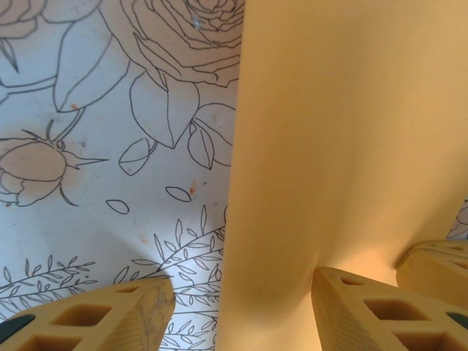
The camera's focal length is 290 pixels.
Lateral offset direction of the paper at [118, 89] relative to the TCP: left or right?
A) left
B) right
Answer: A) left
